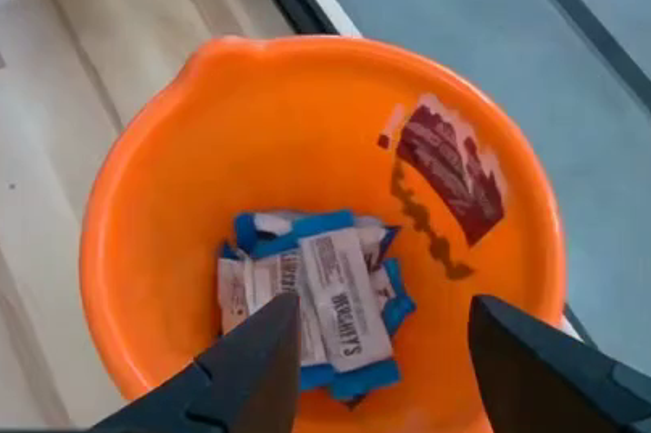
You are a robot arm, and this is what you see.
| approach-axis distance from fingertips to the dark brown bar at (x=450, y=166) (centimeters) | 13.4 |
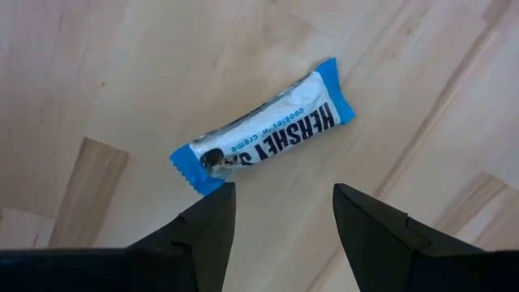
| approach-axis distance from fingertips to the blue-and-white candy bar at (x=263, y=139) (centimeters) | 1.8 |
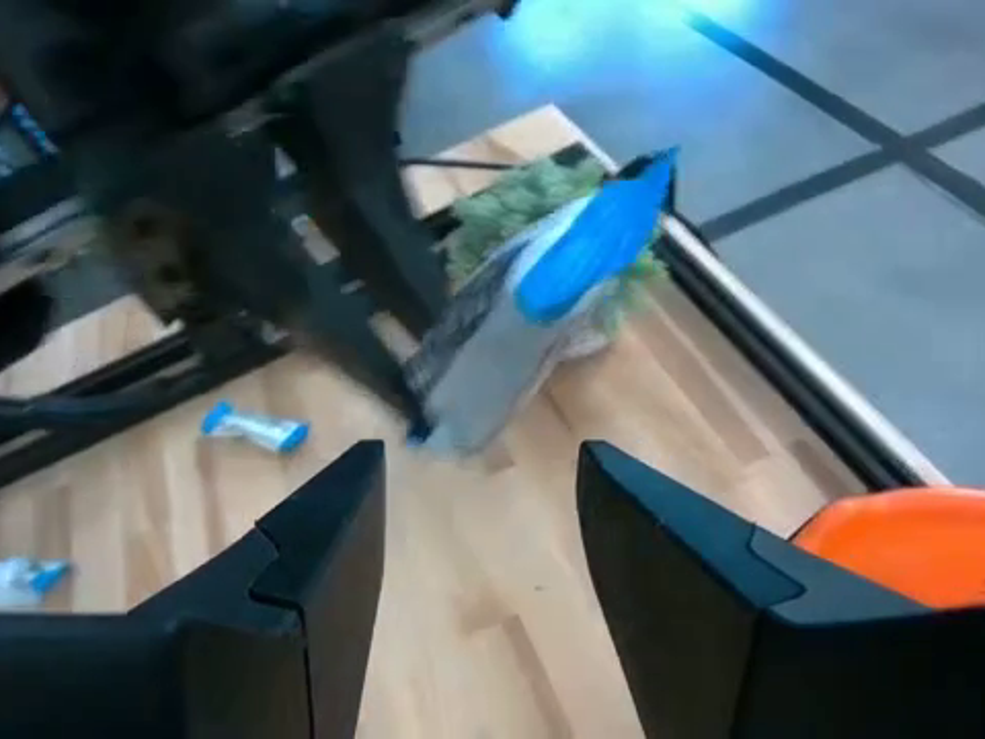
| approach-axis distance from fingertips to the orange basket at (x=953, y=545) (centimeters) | 14.6 |
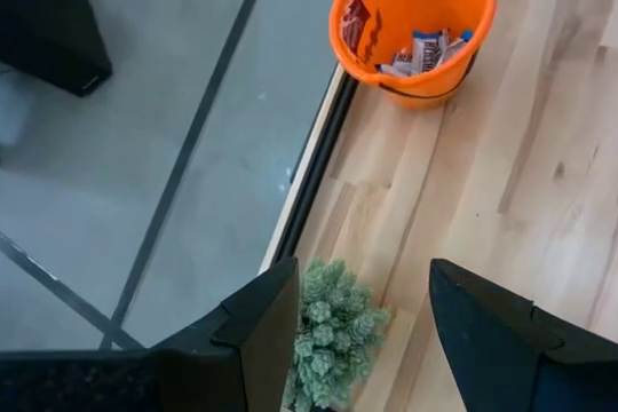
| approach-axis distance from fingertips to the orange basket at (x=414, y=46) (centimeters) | 41.3 |
